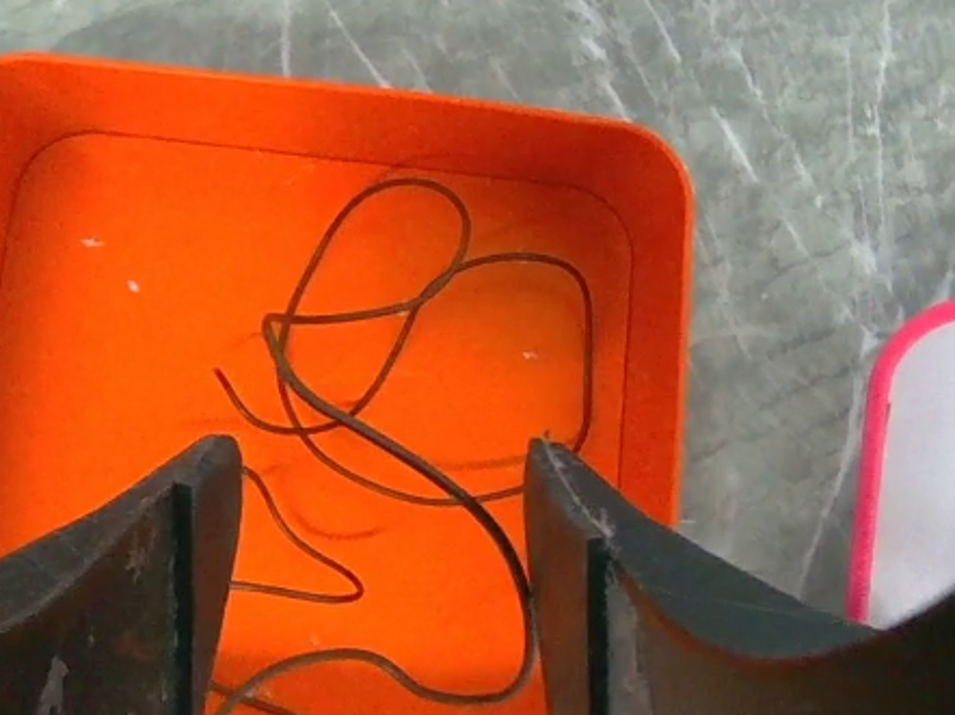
The remaining forward travel before the fingers are even with the orange tray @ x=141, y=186 is 13.1 cm.
I need to move sideways to line up with the orange tray, and the move is 7.6 cm left.
